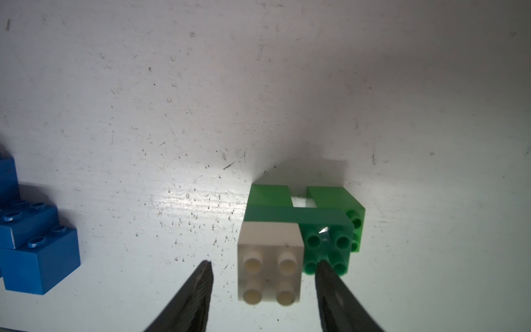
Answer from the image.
gripper aim correction toward the white brick @ (x=270, y=267) (cm; count right and up as positive) = (0.2, 0.6)
